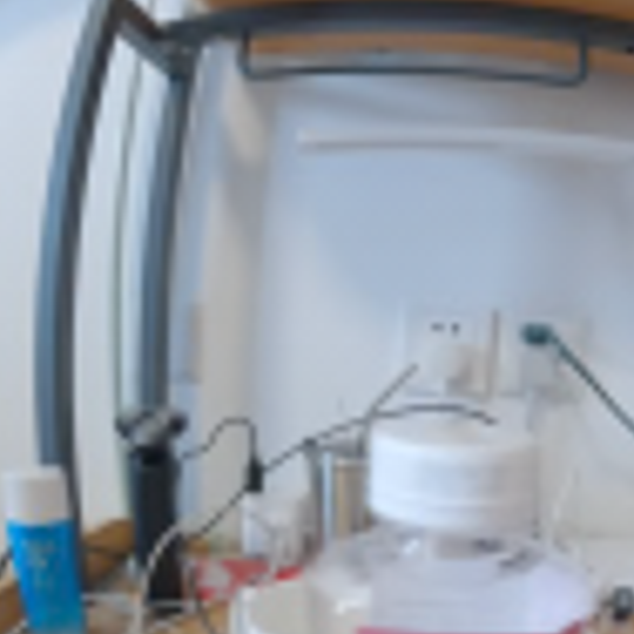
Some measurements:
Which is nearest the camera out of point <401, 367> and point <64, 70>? point <401, 367>
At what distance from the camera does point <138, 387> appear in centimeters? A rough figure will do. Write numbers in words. fifty-seven centimetres
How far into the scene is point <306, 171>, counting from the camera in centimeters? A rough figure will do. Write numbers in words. fifty-eight centimetres
